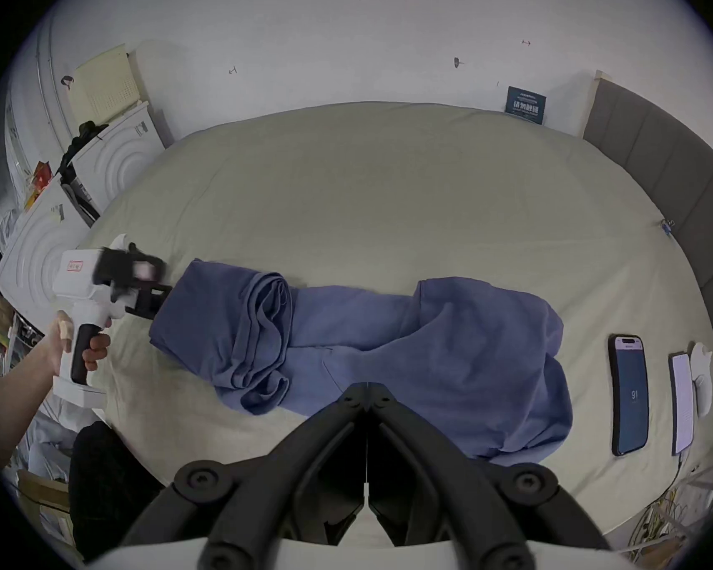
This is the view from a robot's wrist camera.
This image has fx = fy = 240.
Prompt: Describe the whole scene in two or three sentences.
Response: A crumpled, partly folded piece of cloth lies on a large surface covered by a plain sheet, with the black jaws of a gripper in the foreground. On the left, a person's hand holds a white and black gripper device against the cloth. Phones lie on the right, and white appliances with round fronts stand by the wall on the left.

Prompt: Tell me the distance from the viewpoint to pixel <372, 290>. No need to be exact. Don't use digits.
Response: Twenty-five centimetres

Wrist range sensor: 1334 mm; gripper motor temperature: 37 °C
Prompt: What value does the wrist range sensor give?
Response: The wrist range sensor reads 1334 mm.

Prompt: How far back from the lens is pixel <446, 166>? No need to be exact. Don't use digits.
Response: Thirty-seven centimetres

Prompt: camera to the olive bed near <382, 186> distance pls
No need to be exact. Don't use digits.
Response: Thirty-five centimetres

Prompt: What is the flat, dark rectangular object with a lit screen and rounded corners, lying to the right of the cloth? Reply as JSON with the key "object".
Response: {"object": "phone"}

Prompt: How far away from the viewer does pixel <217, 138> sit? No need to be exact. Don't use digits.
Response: Seventy-one centimetres

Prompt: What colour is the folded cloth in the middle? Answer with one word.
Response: Blue

